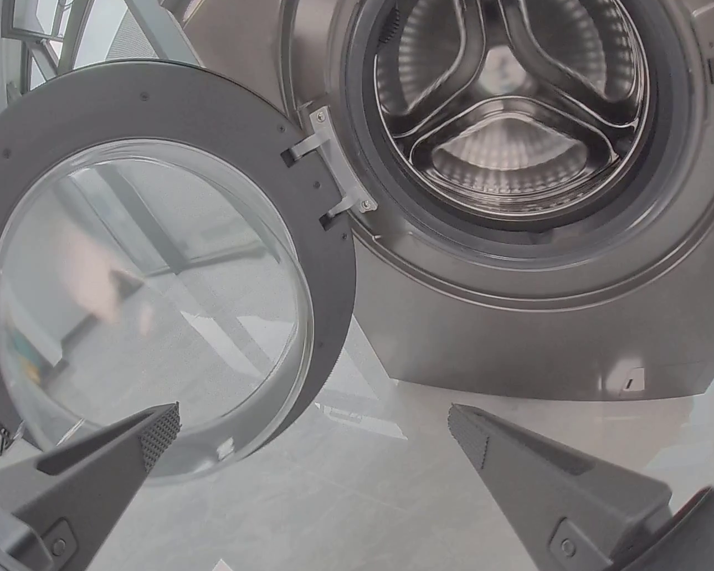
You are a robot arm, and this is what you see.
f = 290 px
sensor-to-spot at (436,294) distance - 38.1 centimetres
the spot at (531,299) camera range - 32.4 centimetres
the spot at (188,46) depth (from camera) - 24.8 centimetres
